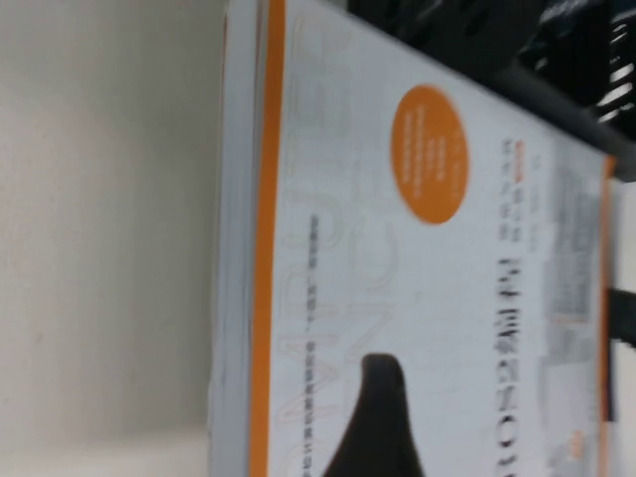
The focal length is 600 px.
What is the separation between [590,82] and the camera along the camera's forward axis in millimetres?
360

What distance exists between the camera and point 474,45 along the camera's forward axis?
0.869 ft

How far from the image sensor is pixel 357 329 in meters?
0.200

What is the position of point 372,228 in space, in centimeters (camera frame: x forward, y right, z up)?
(20.6, 2.0, 0.6)

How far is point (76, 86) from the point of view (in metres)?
0.231

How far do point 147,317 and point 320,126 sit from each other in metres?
0.108

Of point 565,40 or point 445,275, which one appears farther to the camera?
point 565,40

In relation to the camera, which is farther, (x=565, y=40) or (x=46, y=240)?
(x=565, y=40)

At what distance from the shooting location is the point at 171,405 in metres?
0.244

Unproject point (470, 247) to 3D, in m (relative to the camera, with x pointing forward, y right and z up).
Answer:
(0.253, 0.066, -0.001)

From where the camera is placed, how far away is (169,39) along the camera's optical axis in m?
0.260

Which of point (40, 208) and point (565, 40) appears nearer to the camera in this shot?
point (40, 208)

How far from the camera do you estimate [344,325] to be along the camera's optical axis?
0.196m

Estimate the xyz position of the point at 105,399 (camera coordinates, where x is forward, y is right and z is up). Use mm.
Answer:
(225, -78, -57)

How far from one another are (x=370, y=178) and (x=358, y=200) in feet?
0.034

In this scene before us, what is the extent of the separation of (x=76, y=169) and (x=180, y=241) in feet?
0.166

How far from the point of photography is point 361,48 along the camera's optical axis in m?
0.203

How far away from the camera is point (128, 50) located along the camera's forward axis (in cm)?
24.7

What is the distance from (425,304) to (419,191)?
0.043 m

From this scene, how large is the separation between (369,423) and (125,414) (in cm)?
16.9

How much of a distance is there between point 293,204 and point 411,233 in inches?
2.37
